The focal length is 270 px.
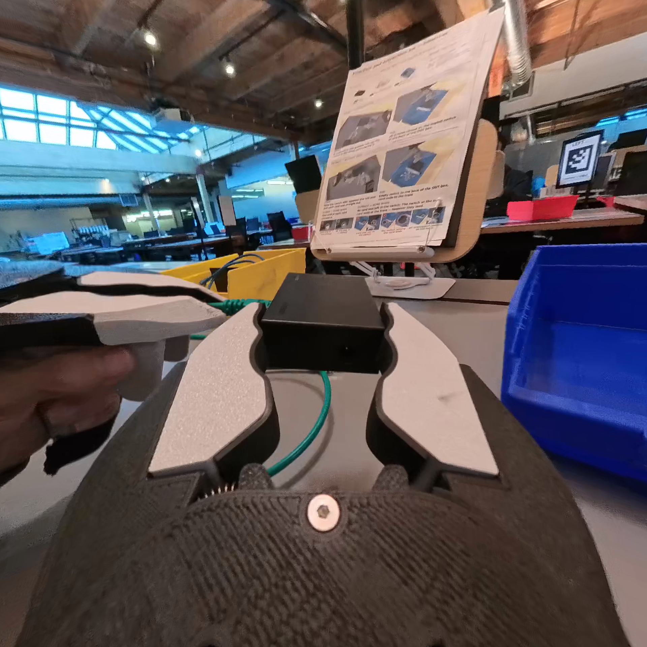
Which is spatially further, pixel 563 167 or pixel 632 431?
pixel 563 167

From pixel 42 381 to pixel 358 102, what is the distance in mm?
726

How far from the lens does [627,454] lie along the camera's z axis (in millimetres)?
151

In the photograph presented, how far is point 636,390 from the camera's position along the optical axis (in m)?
0.235

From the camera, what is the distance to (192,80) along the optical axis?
481.1 cm

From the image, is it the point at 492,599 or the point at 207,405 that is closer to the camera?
the point at 492,599

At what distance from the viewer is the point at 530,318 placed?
10.77 inches

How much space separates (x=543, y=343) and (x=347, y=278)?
11.76 inches

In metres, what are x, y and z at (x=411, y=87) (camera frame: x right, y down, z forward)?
(0.172, -0.458, 0.527)

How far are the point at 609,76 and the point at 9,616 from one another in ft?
27.359

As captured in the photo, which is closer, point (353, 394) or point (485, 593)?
point (485, 593)

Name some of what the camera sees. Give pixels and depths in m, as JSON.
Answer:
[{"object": "document stand", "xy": [402, 157], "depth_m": 0.508}, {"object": "switch", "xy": [322, 337], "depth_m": 0.116}, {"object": "yellow bin", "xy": [266, 269], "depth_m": 0.563}]

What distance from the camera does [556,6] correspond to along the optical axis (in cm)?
377.1

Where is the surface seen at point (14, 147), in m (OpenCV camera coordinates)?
(-5.433, -3.088, 4.770)

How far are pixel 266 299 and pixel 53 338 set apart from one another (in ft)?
1.539

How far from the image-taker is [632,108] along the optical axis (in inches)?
190.48

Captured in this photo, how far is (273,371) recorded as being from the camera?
0.341m

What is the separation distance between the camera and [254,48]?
4.286 meters
